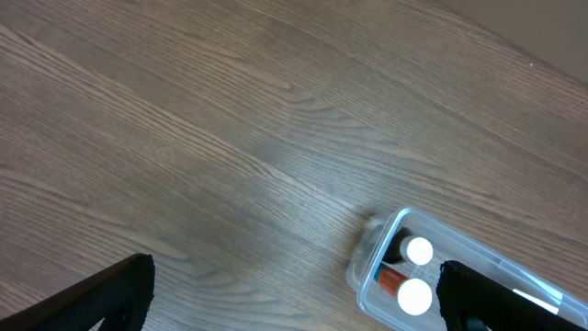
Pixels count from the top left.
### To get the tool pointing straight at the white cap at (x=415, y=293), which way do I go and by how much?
Move 120mm right and 170mm down to align with the white cap at (x=415, y=293).

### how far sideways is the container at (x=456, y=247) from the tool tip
Maybe 242mm right.

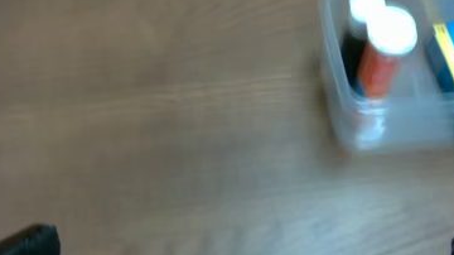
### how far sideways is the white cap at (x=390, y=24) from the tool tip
Maybe 98mm right.

